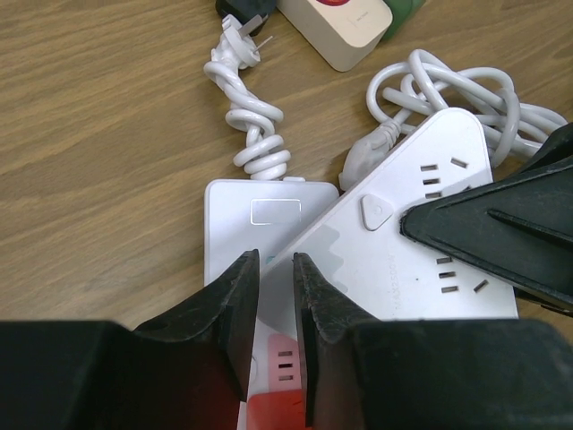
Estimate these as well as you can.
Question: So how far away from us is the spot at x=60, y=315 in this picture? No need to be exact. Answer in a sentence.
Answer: Along the camera's viewing axis, the spot at x=60, y=315 is 19 cm out.

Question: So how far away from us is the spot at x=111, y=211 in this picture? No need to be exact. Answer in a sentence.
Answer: Along the camera's viewing axis, the spot at x=111, y=211 is 21 cm out.

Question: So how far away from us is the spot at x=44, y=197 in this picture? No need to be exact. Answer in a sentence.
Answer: Along the camera's viewing axis, the spot at x=44, y=197 is 20 cm out.

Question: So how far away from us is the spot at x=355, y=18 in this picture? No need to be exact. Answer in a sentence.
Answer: Along the camera's viewing axis, the spot at x=355, y=18 is 23 cm out.

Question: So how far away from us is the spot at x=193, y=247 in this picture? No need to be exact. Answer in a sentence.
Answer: Along the camera's viewing axis, the spot at x=193, y=247 is 21 cm out.

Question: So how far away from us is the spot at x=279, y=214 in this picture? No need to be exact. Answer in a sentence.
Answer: Along the camera's viewing axis, the spot at x=279, y=214 is 19 cm out.

